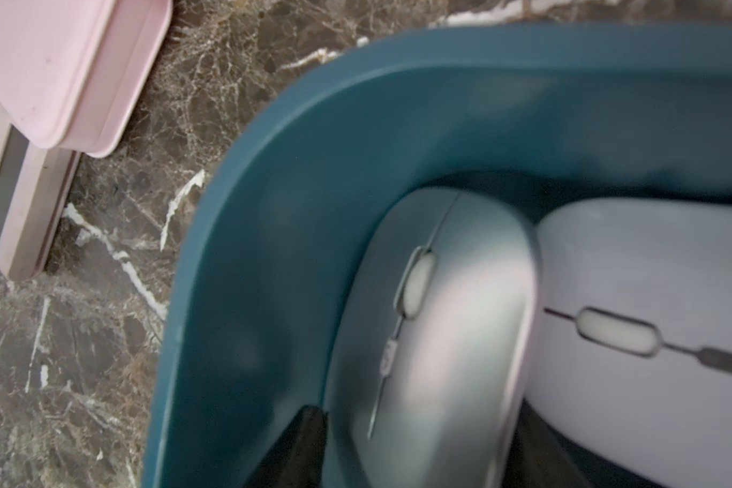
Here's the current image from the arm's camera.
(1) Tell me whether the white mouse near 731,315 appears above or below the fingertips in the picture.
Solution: above
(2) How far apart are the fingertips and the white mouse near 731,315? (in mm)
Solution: roughly 74 millimeters
